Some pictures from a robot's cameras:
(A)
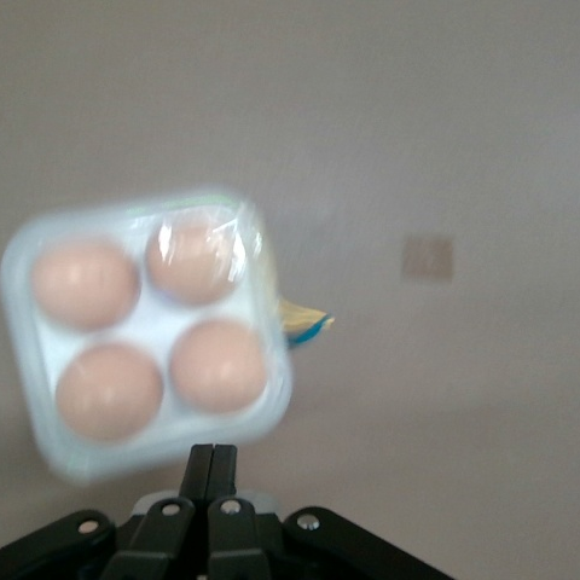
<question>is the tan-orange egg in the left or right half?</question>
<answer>left</answer>
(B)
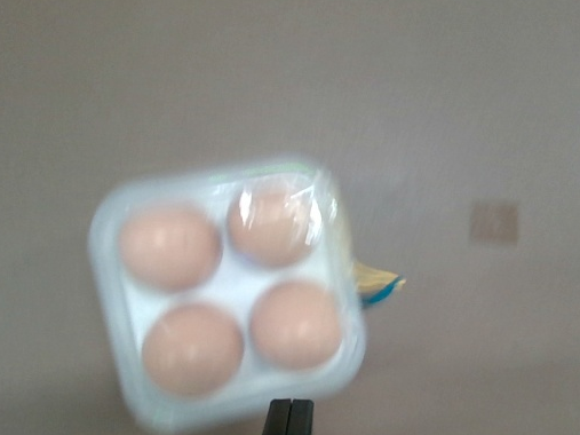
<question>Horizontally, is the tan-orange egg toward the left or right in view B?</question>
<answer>left</answer>
